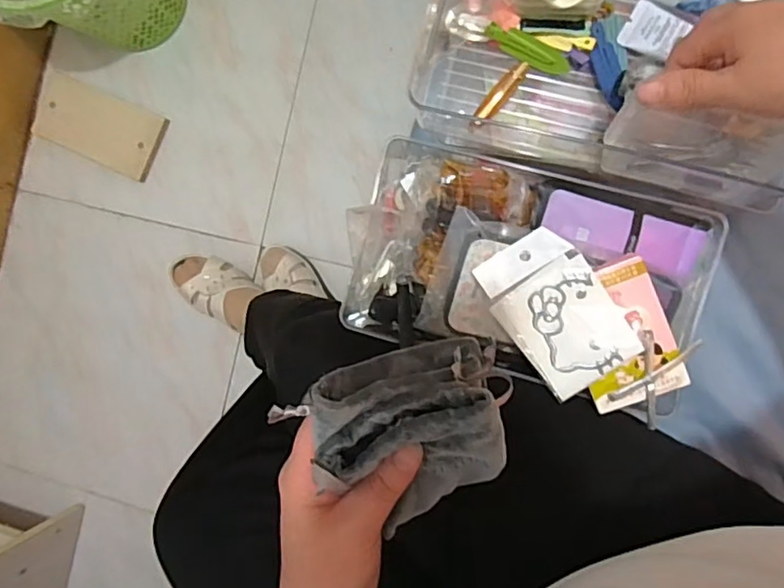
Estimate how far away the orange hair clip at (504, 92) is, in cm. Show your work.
Edge pixels: (524, 63), (478, 122)
True size ≈ 5.6 cm
Size in the image = √((524 − 478)² + (122 − 63)²) = 75 px
Focal length ≈ 580 px
Depth = focal length × true size / size in the image = 580 × 5.6 / 75 = 43.3 cm
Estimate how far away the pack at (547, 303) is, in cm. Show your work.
Edge pixels: (506, 246), (601, 377)
True size ≈ 11.3 cm
Size in the image = √((601 − 506)² + (377 − 246)²) = 162 px
Depth = focal length × true size / size in the image = 580 × 11.3 / 162 = 40.5 cm
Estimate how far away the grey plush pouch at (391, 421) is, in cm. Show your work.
Edge pixels: (315, 471), (500, 411)
True size ≈ 10.1 cm
Size in the image = √((500 − 315)² + (471 − 411)²) = 194 px
Depth = focal length × true size / size in the image = 580 × 10.1 / 194 = 30.2 cm
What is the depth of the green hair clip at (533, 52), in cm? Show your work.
Edge pixels: (487, 27), (569, 72)
True size ≈ 6.8 cm
Size in the image = √((569 − 487)² + (72 − 27)²) = 94 px
Depth = focal length × true size / size in the image = 580 × 6.8 / 94 = 42.0 cm
